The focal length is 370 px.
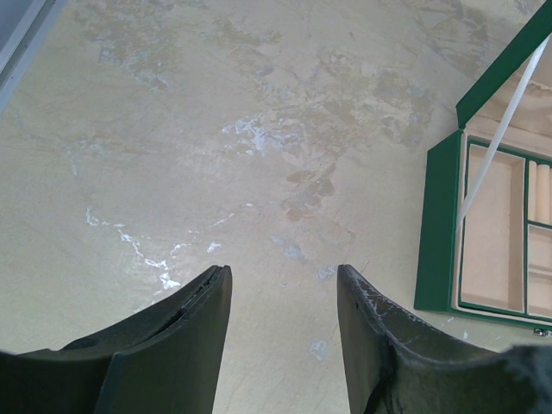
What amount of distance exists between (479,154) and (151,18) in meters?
0.353

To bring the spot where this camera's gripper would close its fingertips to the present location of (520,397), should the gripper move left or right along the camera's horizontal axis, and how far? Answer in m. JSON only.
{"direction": "right", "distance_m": 0.019}

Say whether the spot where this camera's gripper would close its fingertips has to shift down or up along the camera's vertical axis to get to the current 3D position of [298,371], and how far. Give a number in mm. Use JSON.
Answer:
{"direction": "down", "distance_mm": 120}

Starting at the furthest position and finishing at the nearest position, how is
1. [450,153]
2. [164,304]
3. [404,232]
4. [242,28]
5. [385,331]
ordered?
1. [242,28]
2. [404,232]
3. [450,153]
4. [164,304]
5. [385,331]

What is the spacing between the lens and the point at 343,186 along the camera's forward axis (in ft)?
1.218

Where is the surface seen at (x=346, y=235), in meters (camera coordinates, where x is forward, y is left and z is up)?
(0.360, -0.070, -0.028)

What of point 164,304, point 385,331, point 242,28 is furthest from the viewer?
point 242,28

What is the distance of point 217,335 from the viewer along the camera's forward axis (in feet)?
0.401

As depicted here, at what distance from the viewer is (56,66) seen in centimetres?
36.2

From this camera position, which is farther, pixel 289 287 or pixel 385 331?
pixel 289 287

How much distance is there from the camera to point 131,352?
0.065 m

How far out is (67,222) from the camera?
0.331m

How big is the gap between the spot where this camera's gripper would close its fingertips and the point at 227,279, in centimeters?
2.4

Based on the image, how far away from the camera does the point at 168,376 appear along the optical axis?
7.8cm

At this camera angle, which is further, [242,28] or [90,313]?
[242,28]

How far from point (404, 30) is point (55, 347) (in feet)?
1.561

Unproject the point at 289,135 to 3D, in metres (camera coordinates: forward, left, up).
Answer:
(0.376, -0.014, 0.072)

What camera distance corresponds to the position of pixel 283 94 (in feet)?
1.268

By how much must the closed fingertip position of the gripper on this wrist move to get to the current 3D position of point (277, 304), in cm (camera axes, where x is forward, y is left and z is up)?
(18.9, 0.1, -6.3)

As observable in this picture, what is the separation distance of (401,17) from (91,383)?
0.487 meters

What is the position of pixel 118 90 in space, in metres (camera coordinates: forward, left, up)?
(0.364, 0.149, 0.111)

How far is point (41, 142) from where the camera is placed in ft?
1.129

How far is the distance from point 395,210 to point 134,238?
0.251m

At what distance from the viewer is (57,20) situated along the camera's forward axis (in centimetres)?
37.3

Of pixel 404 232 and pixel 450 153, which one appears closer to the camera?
pixel 450 153

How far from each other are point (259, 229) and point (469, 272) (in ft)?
0.647

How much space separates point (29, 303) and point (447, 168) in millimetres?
385
